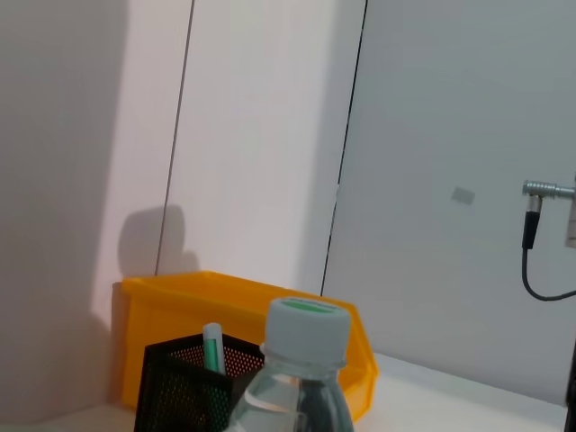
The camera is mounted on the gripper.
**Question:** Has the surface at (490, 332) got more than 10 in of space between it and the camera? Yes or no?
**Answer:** Yes.

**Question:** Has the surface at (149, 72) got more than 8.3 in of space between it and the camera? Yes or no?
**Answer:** Yes.

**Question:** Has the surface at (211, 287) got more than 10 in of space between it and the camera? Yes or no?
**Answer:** Yes.

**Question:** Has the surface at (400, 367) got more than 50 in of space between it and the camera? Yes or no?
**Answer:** No.

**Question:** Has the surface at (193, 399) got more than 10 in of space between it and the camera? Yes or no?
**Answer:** Yes.

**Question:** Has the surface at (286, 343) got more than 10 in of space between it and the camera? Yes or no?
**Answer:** No.

